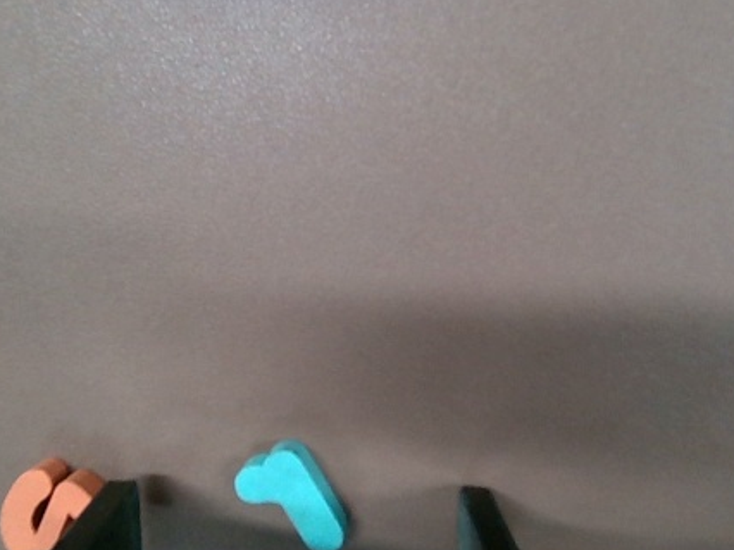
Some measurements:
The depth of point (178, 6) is 14.4 cm.
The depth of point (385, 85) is 14.2 cm.
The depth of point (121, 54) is 14.6 cm.
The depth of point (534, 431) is 14.8 cm.
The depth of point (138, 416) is 15.5 cm.
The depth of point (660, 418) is 14.6 cm.
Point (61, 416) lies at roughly 15.6 cm from the camera.
